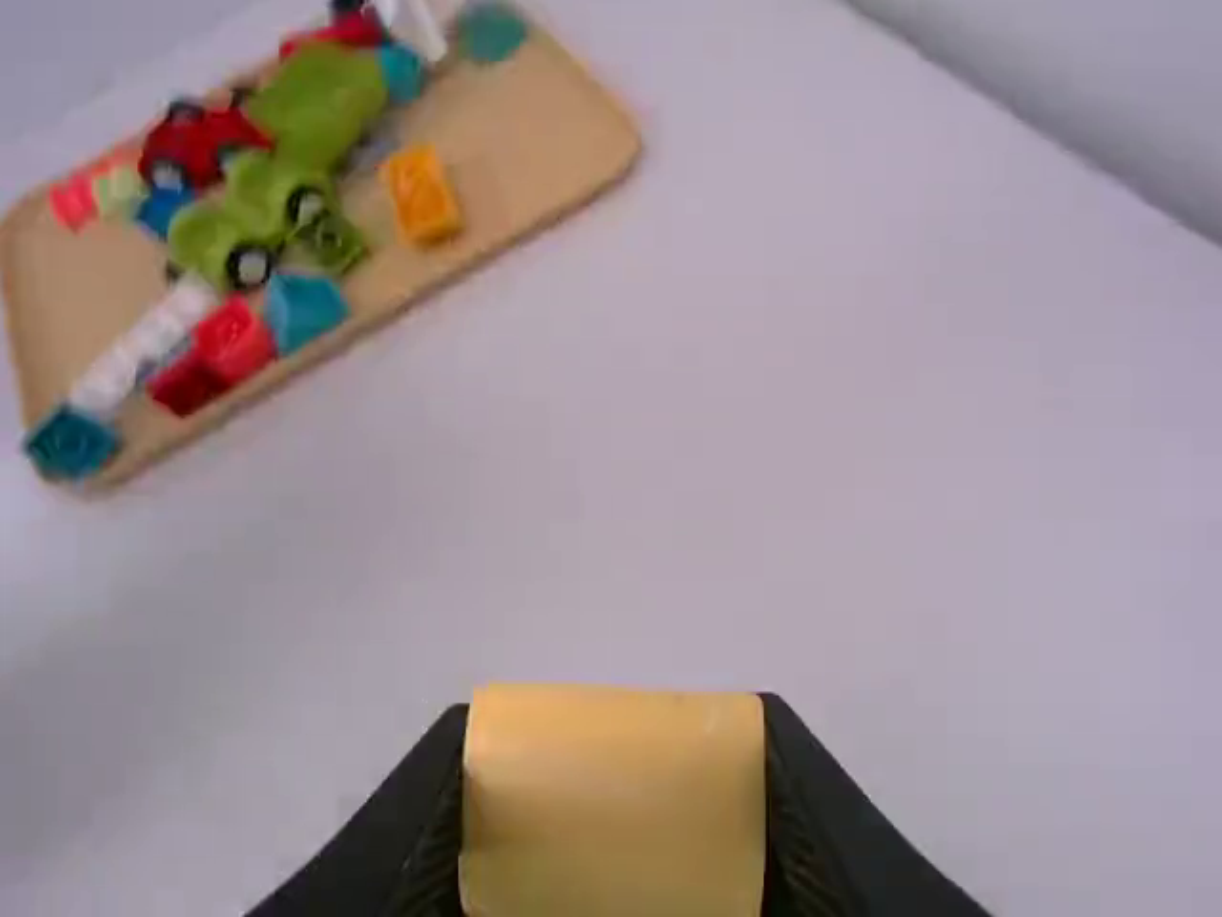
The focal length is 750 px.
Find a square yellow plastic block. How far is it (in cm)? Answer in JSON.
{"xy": [413, 172], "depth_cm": 42.2}
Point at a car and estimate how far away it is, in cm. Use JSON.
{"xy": [184, 151], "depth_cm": 47.1}
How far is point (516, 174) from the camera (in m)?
0.437
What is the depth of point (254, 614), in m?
0.347
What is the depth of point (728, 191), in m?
0.405
